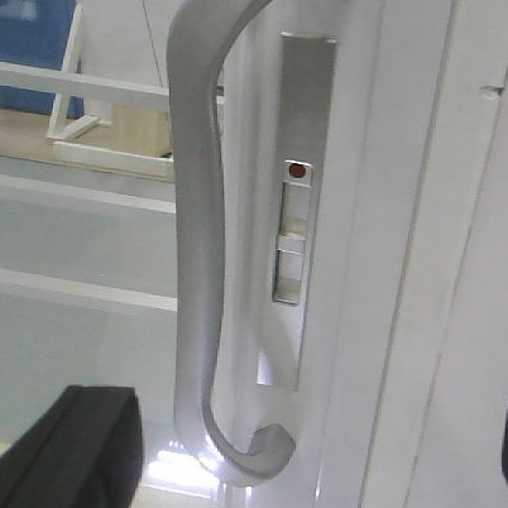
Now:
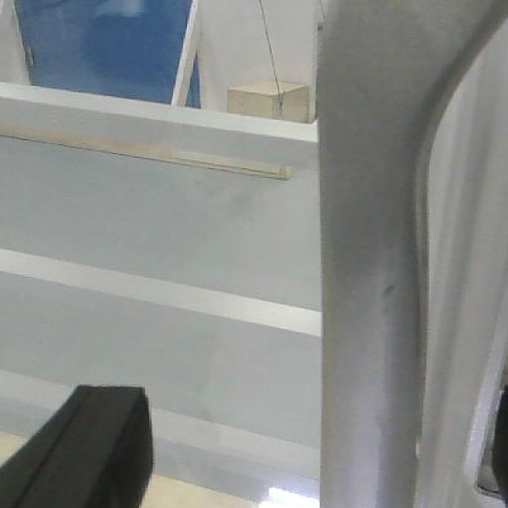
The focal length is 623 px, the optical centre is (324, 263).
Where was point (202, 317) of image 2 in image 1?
[110, 207]
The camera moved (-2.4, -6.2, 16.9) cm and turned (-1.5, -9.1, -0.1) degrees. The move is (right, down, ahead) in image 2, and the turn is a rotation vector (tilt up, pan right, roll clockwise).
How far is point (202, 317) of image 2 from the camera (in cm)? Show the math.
Match in image 1: (110, 207)
Lens distortion: small
Corrected for the turn = (110, 207) rotated by (1.5, 9.1, 0.1) degrees = (215, 193)
Parallax in y = 193 - 317 = -124 px
Pixels from centre = 193 - 263 = -70 px
Depth = (focal length × move down - pixels from centre × move ahead) / parallax = (623 × (-6.2) - (-70) × 16.9) / (-124) = (-3862.6 - (-1183)) / (-124) = -2679.6 / (-124) = 21.6 cm
